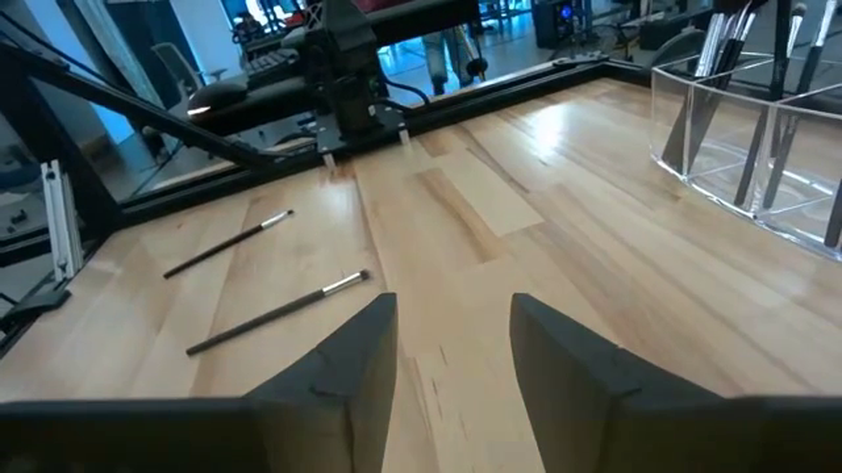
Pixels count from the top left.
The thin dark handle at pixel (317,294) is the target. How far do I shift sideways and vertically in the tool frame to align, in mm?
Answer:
86 millimetres left, then 98 millimetres down
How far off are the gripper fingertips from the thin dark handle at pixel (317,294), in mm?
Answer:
232 millimetres
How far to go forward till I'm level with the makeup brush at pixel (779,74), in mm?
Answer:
211 millimetres
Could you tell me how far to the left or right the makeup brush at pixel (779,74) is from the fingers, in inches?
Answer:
9.2 inches right
